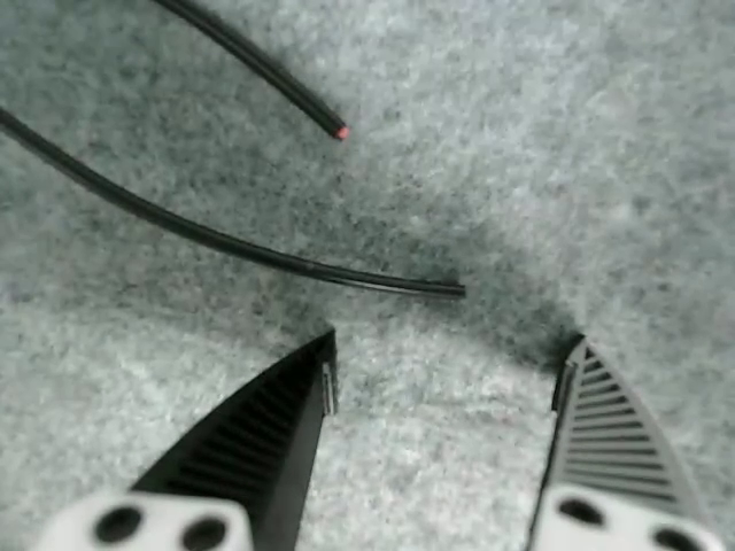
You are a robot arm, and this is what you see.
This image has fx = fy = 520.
Depth estimate for point (376, 170), please. Reply in plain English.

Point (376, 170) is at a depth of 10.6 cm.

Depth estimate for point (195, 94), please. Reply in plain English.

Point (195, 94) is at a depth of 10.3 cm.

Depth estimate for point (156, 403), please. Reply in plain English.

Point (156, 403) is at a depth of 12.1 cm.

Depth estimate for point (262, 241), please. Reply in plain English.

Point (262, 241) is at a depth of 11.1 cm.

Depth estimate for point (387, 69), please. Reply in plain English.

Point (387, 69) is at a depth of 10.1 cm.

Depth estimate for point (59, 51), please. Reply in plain English.

Point (59, 51) is at a depth of 10.0 cm.

What's the range from the camera to point (492, 114)? Reply in plain English.

The estimated depth of point (492, 114) from the camera is 10.3 cm.

What's the 3D distance point (492, 114) to point (387, 69)? Reply in plain English.

Taking depth into account, point (492, 114) and point (387, 69) are 2.2 cm apart.

